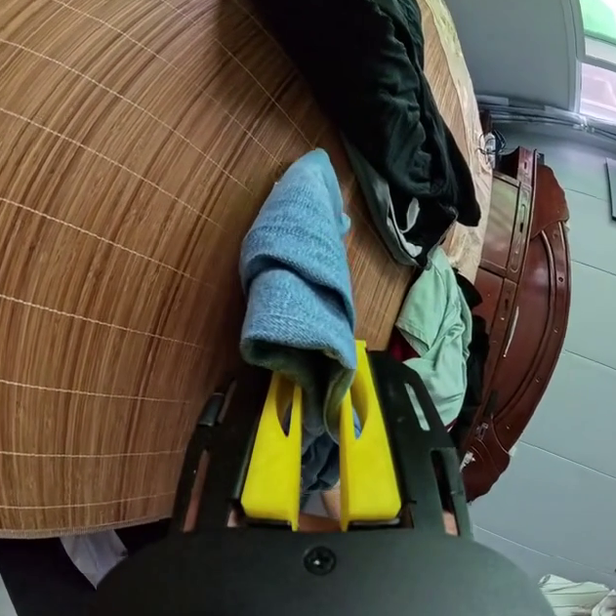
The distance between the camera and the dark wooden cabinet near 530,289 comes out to 1.51 meters.
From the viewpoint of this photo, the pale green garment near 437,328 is 0.86 meters away.
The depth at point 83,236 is 0.22 meters.
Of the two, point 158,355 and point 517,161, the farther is point 517,161.
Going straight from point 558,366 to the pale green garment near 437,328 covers 1.39 meters.
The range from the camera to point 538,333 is 1.45 meters.
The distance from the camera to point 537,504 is 1.22 meters.
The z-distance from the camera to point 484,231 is 1.57 meters.
